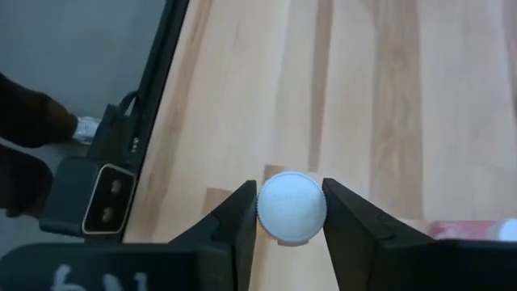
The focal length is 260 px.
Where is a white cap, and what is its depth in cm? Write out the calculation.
Pixel: (292, 204)
Edge pixels: (266, 181), (317, 232)
Span in pixels = sqrt((317 - 266)^2 + (232 - 181)^2) = 72 px
Real span: about 2.6 cm
Depth = focal length * real span / span in pixels = 260 * 2.6 / 72 = 9.4 cm
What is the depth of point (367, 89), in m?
0.24
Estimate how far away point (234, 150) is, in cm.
21.7
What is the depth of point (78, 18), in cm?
112.7
